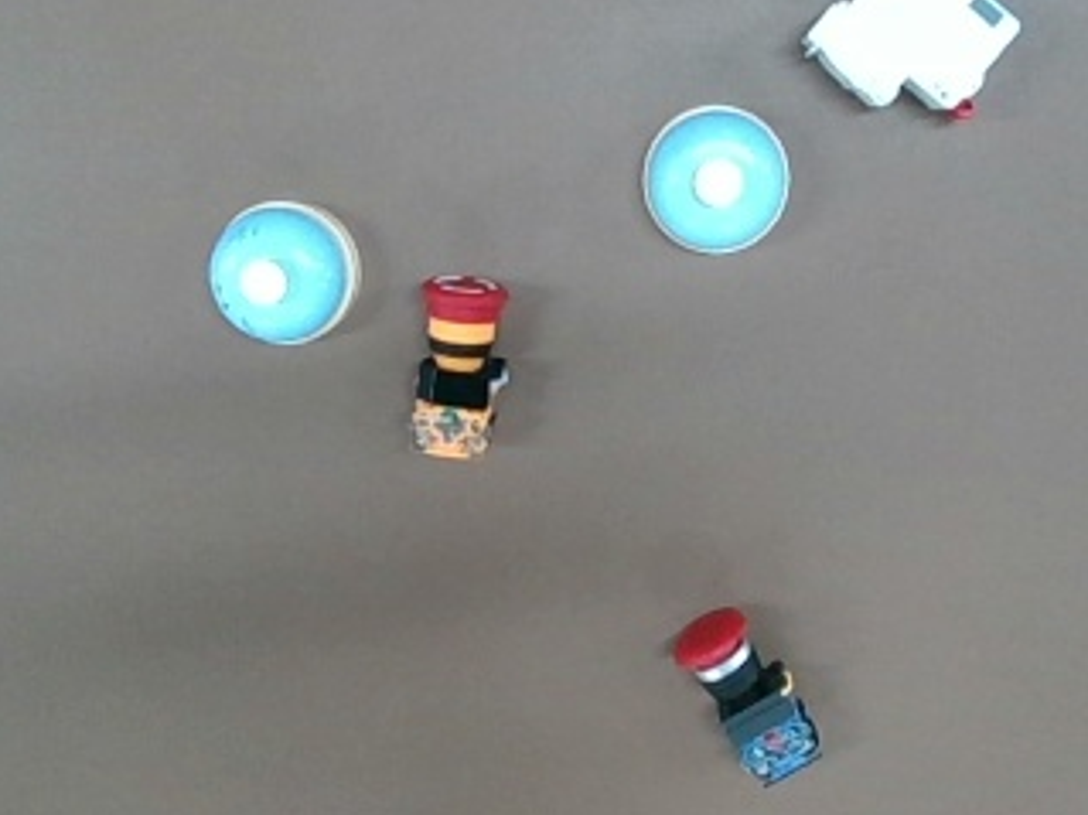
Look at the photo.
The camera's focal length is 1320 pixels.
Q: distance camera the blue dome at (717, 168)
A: Looks like 0.545 m.
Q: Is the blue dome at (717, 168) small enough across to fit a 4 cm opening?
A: no
